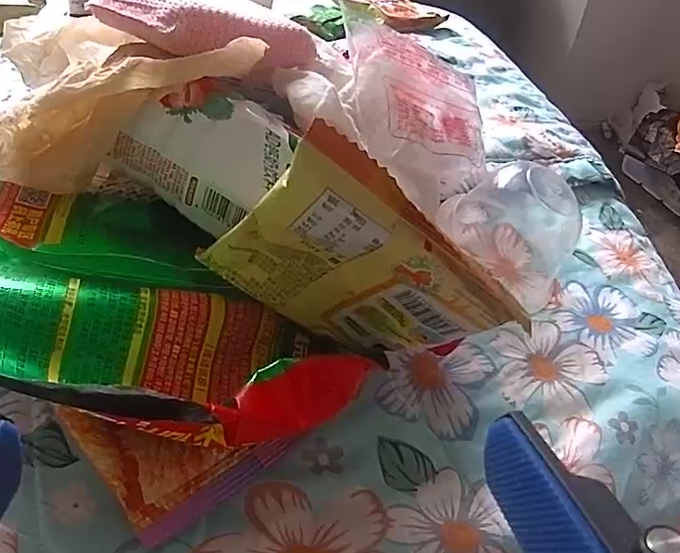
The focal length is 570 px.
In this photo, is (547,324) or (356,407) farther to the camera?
(547,324)

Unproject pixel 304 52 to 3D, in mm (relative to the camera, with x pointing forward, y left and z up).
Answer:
(283, 16, 117)

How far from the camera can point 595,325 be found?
315 mm

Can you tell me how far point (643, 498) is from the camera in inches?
9.61

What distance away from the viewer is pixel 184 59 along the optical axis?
0.722 ft

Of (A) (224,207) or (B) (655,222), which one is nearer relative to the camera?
(A) (224,207)

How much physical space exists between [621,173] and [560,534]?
1552mm

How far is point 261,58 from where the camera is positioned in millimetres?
255

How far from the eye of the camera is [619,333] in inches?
12.25

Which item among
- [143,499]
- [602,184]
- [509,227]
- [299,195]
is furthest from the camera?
[602,184]

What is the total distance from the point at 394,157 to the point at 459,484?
16.8cm

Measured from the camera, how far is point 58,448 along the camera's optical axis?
0.208 m

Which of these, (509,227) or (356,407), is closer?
(356,407)

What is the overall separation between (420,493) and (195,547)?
95 mm

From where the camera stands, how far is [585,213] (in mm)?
393

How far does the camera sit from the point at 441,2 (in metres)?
1.194

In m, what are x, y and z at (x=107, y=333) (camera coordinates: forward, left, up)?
(0.187, 0.081, -0.021)

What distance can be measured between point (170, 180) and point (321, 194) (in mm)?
106

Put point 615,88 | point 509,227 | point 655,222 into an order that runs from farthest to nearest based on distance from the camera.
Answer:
point 615,88 > point 655,222 > point 509,227

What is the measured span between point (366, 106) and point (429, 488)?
7.43 inches

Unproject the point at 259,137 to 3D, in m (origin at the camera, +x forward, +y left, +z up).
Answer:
(0.237, 0.033, 0.059)

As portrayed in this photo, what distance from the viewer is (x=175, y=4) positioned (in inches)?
8.77
